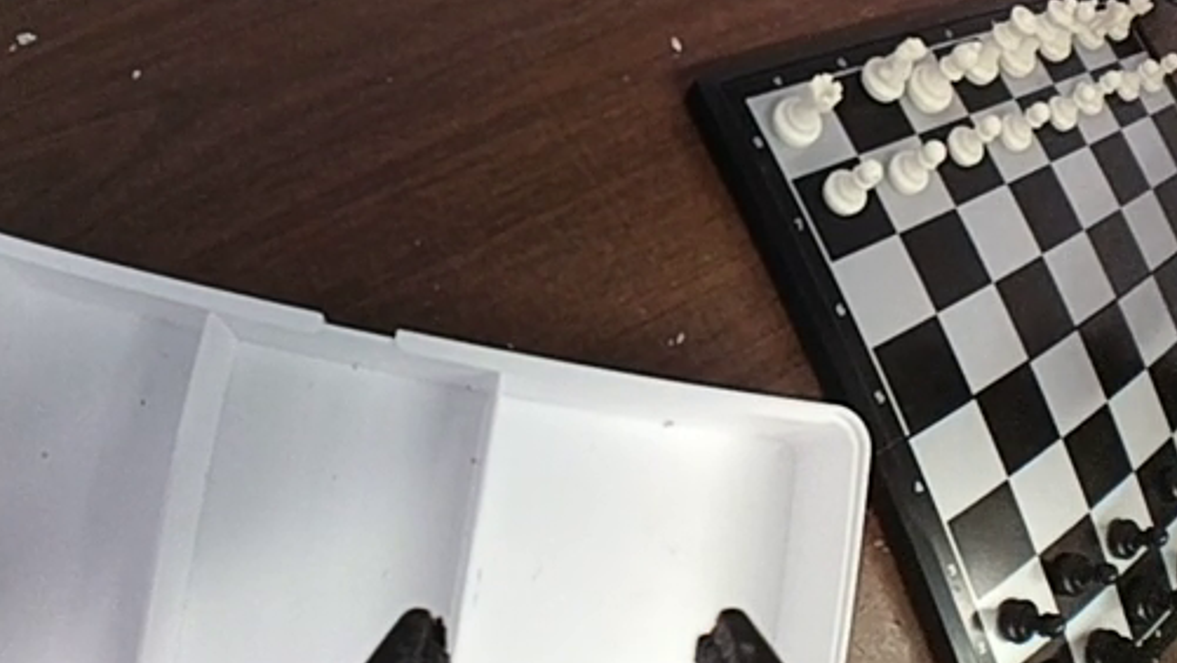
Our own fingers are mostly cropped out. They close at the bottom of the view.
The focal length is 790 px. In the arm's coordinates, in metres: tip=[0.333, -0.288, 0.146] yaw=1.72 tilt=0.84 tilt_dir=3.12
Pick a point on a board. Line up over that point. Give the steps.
Board: pixel (1032, 320)
Going straight down, the gripper lands at: (491, 591)
Gap right in the image ~ 0.196 m
Gap up in the image ~ 0.085 m
Image right, in the arm's axes = (cos(yaw), sin(yaw)) = (cos(1.72), sin(1.72)) = (-0.149, 0.989)
Image up, in the arm's axes = (-sin(yaw), cos(yaw)) = (-0.989, -0.149)
Move = gap right * image right + gap up * image up = 0.196 * (-0.149, 0.989) + 0.085 * (-0.989, -0.149) = (-0.113, 0.181) m
Goal = tip + move = (0.333, -0.288) + (-0.113, 0.181) = (0.220, -0.107) m
Length of the move = sqrt((-0.113)**2 + 0.181**2) = 0.213 m
Lined up before moving (within 0.02 m)? 0.213 >= 0.02, so no
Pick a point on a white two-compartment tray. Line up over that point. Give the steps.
White two-compartment tray: pixel (146, 506)
Going straight down, the gripper lands at: (491, 591)
Gap right in the image ~ -0.104 m
Gap up in the image ~ 0.016 m
Image right, in the arm's axes = (cos(yaw), sin(yaw)) = (cos(1.72), sin(1.72)) = (-0.149, 0.989)
Image up, in the arm's axes = (-sin(yaw), cos(yaw)) = (-0.989, -0.149)
Move = gap right * image right + gap up * image up = -0.104 * (-0.149, 0.989) + 0.016 * (-0.989, -0.149) = (0.000, -0.105) m
Goal = tip + move = (0.333, -0.288) + (0.000, -0.105) = (0.333, -0.393) m
Length of the move = sqrt(0.000**2 + (-0.105)**2) = 0.105 m
Lined up before moving (within 0.02 m)? 0.105 >= 0.02, so no
